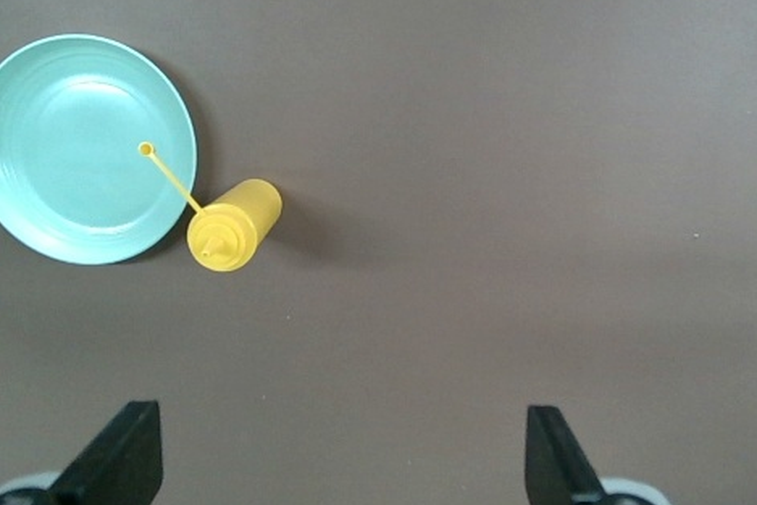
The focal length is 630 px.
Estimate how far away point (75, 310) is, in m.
0.582
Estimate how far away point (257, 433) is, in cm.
59.7
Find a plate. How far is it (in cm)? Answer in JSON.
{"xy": [60, 120], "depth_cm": 55.1}
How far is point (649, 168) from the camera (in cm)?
55.6
